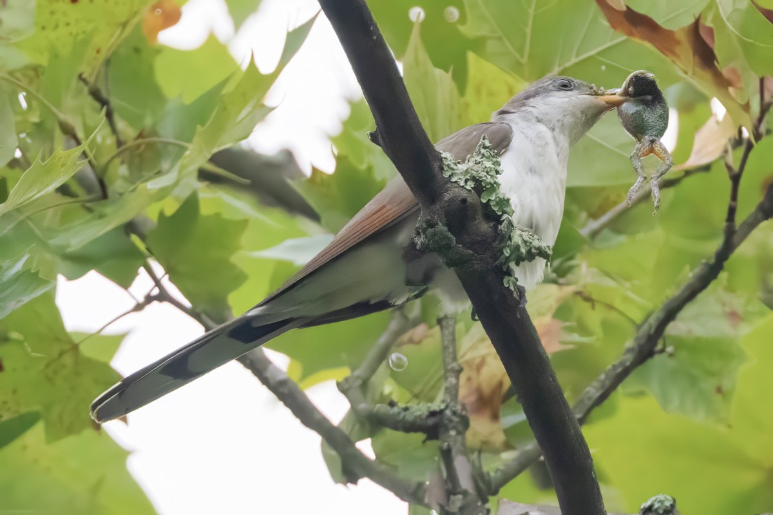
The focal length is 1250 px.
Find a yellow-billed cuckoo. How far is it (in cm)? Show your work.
Location: (389, 243)
Edge pixels: (99, 420), (625, 100)
Apparent span = sqrt((625 - 99)**2 + (420 - 100)**2) = 616 px
Actual span ~ 27.0 cm
Distance = focal length * actual span / apparent span = 1250 * 27.0 / 616 = 54.8 cm
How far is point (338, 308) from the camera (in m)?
0.56
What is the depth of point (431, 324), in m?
0.55
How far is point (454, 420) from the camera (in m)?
0.51
